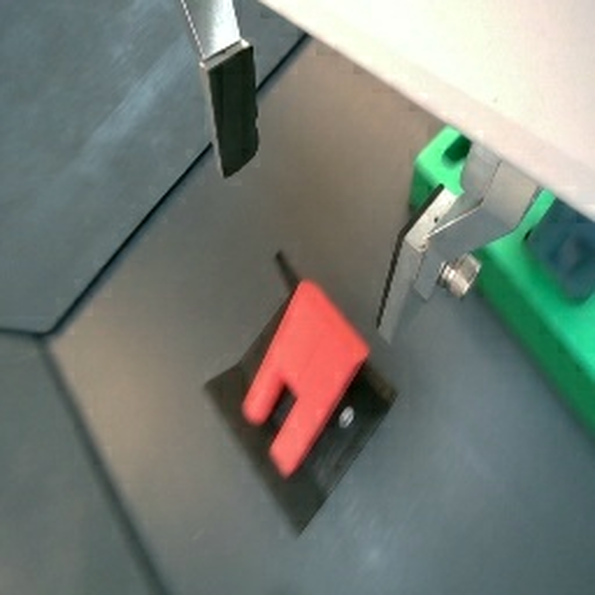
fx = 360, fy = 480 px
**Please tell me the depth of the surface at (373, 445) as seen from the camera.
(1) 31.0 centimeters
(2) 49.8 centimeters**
(1) 31.0 centimeters

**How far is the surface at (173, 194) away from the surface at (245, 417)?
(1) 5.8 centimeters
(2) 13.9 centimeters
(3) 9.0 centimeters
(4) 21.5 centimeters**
(4) 21.5 centimeters

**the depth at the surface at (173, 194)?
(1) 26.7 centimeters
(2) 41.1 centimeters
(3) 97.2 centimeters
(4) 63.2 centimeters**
(2) 41.1 centimeters

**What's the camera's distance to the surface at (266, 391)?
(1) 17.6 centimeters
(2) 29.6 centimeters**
(2) 29.6 centimeters

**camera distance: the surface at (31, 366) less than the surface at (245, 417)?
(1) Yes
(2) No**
(2) No

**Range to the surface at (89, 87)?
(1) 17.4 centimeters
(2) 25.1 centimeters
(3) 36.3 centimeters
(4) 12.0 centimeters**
(3) 36.3 centimeters

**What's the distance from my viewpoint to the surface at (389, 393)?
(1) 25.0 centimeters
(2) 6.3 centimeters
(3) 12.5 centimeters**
(1) 25.0 centimeters

